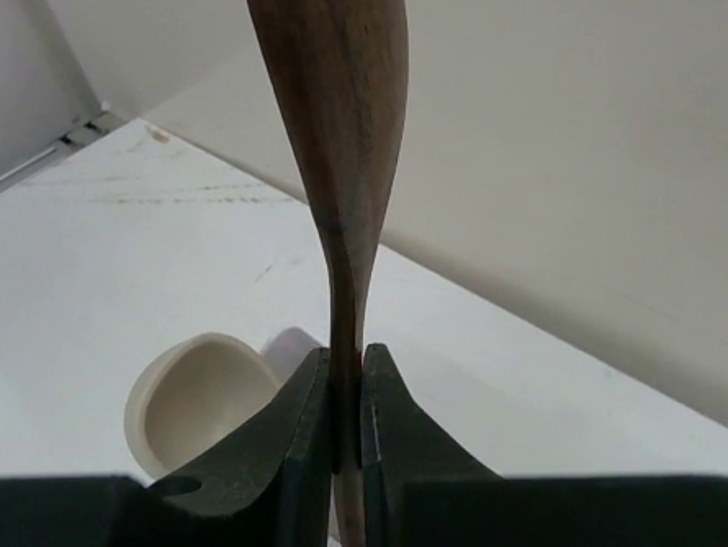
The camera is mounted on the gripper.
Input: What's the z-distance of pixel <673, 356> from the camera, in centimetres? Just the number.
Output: 32.0
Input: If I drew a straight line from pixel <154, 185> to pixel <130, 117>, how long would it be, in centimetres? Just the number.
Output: 15.4
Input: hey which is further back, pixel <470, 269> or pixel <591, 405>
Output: pixel <470, 269>
